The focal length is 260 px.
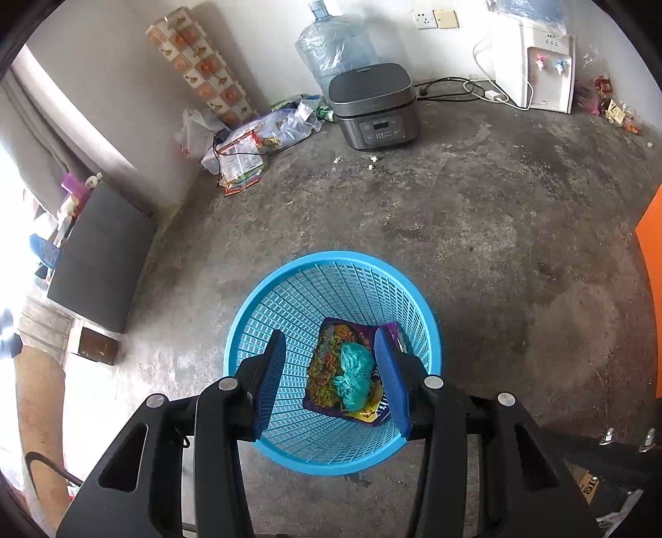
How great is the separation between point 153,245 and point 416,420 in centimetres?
127.0

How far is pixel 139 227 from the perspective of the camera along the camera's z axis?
94.1 centimetres

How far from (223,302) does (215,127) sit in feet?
2.907

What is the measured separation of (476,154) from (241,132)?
87.1 cm

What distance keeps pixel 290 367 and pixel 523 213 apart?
57.7 cm

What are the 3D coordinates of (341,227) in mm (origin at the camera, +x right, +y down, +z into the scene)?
(32, -110, 602)

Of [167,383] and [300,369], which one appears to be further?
[167,383]

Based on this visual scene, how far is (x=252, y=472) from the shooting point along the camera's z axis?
0.408 metres

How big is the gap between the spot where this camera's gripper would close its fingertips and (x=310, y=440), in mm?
234

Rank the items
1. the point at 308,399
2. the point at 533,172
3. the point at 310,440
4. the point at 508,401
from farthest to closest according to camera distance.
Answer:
the point at 533,172, the point at 308,399, the point at 310,440, the point at 508,401

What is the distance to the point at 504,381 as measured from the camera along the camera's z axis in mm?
330

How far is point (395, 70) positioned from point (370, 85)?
0.396 ft

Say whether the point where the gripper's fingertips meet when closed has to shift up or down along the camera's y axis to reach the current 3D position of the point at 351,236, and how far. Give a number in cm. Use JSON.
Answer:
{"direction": "up", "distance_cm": 12.2}

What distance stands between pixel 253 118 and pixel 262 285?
1132mm

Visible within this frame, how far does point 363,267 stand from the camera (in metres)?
0.289

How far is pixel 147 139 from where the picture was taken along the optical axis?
0.808 m

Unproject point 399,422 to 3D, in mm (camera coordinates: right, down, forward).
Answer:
(23, 49, 71)

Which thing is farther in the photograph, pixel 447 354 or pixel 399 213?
pixel 399 213

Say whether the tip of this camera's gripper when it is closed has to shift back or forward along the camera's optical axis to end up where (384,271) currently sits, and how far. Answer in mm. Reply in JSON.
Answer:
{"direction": "forward", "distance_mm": 138}

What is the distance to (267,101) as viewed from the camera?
1.083 meters

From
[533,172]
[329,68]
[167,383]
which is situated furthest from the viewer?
[329,68]

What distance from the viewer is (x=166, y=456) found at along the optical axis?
4.8cm

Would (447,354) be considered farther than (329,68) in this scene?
No

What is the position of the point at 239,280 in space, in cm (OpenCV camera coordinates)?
(-23.8, 1.9, 65.3)

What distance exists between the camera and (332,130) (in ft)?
2.709

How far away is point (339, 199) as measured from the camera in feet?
2.121

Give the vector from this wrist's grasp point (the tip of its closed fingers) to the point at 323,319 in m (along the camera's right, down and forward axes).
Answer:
(-0.009, 0.039, 0.285)
